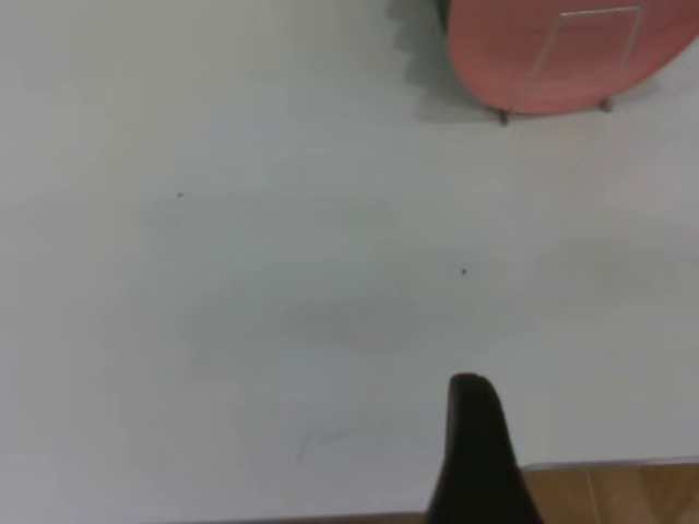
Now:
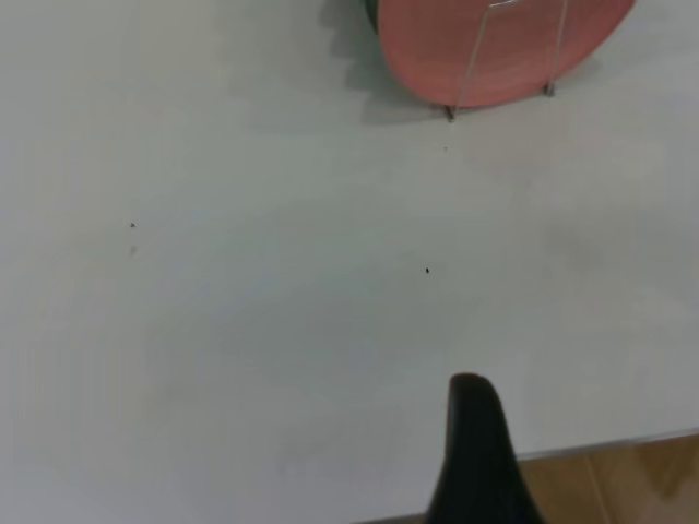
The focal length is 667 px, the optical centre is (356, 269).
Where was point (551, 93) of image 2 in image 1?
[608, 109]
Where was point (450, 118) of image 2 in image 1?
[503, 122]
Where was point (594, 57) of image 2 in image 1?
[657, 80]
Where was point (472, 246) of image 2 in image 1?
[508, 250]
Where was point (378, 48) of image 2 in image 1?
[442, 44]
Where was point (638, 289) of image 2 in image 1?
[668, 316]
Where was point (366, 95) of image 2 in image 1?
[423, 89]
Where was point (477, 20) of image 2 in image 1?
[545, 28]
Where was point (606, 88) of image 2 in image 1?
[664, 113]
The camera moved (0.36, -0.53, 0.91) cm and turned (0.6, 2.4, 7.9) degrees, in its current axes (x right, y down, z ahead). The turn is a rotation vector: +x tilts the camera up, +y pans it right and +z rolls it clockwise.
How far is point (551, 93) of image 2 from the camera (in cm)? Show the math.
Same point in image 1: (608, 109)
Lens distortion: small
Corrected for the turn = (608, 109) rotated by (-0.6, -2.4, -7.9) degrees = (553, 88)
Shift in y = 88 − 93 = -5 px, too small to triangulate
Depth by eye ≈ 55.6 cm
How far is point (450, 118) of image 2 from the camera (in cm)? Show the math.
Same point in image 1: (503, 122)
Lens distortion: small
Corrected for the turn = (503, 122) rotated by (-0.6, -2.4, -7.9) degrees = (453, 114)
Shift in y = 114 − 118 = -4 px, too small to triangulate
Depth by eye ≈ 54.7 cm
